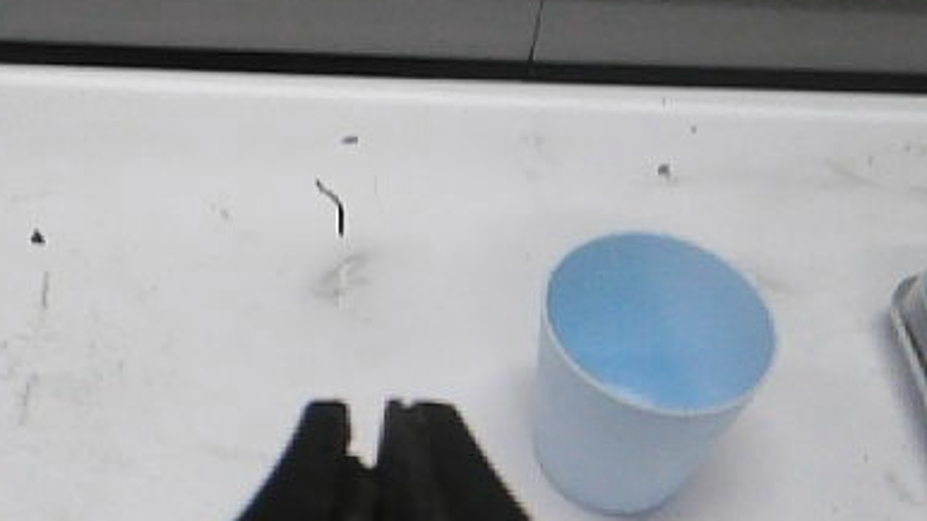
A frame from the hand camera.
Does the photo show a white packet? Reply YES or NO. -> NO
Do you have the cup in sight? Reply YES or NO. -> YES
